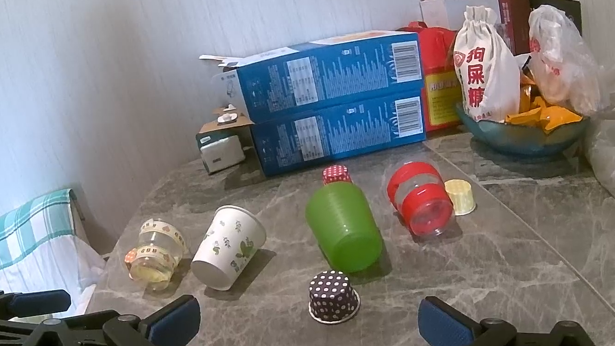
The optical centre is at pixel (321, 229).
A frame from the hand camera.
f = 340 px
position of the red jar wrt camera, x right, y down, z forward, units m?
(0.112, -0.032, 0.357)

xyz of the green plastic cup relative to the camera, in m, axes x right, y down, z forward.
(0.030, 0.001, 0.338)

